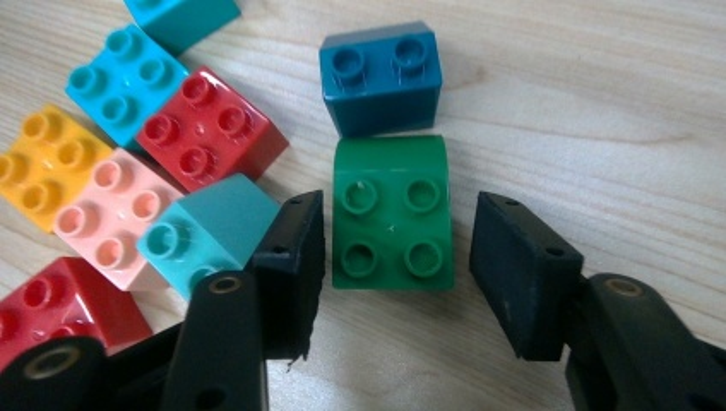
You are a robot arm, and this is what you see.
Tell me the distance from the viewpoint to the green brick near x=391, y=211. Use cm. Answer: approx. 8.6 cm
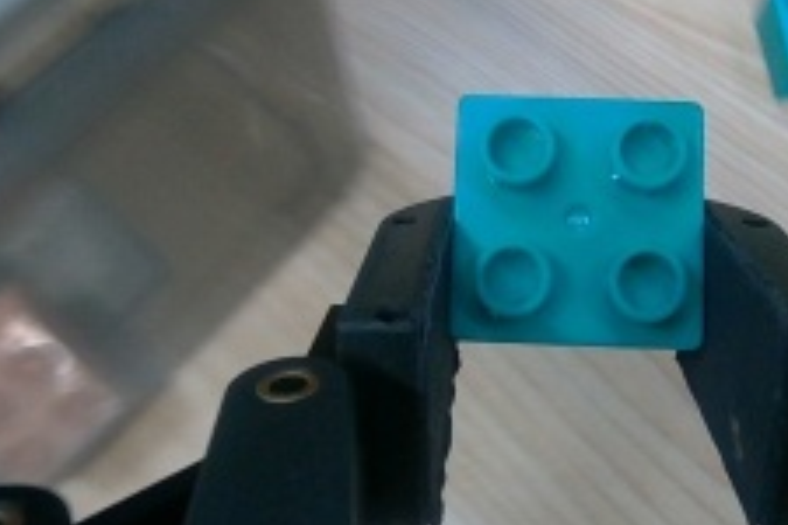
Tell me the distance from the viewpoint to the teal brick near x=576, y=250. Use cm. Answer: approx. 10.1 cm
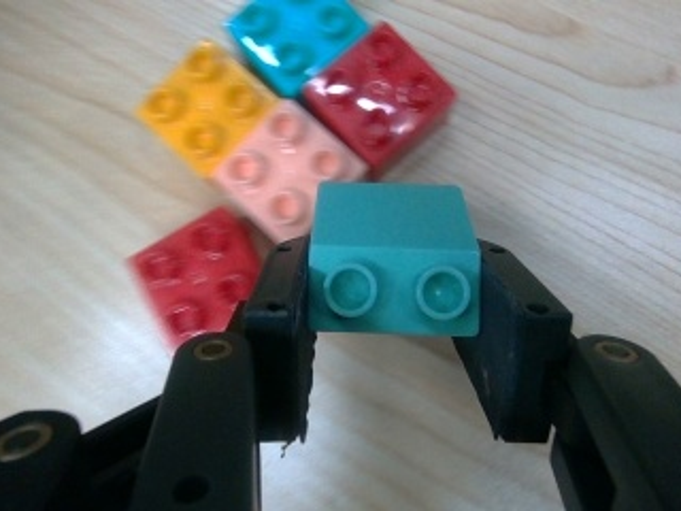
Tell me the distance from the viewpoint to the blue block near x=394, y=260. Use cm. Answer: approx. 8.8 cm
